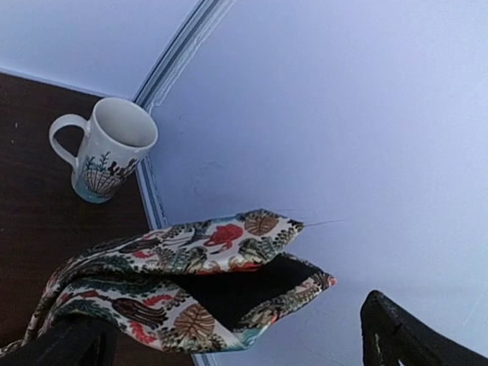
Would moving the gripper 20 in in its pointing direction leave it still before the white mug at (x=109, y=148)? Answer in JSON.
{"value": false}
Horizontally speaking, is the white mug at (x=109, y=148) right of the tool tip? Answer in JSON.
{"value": false}
